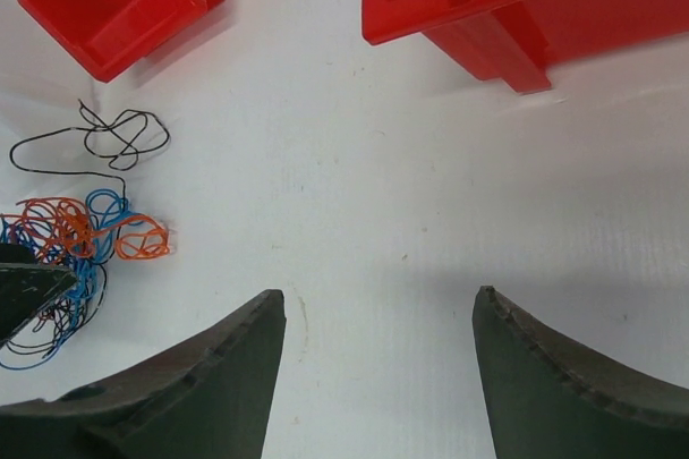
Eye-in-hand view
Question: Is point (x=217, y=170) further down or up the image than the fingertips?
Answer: up

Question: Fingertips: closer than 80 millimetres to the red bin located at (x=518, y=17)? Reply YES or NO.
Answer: NO

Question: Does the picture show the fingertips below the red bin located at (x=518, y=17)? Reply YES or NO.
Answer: YES

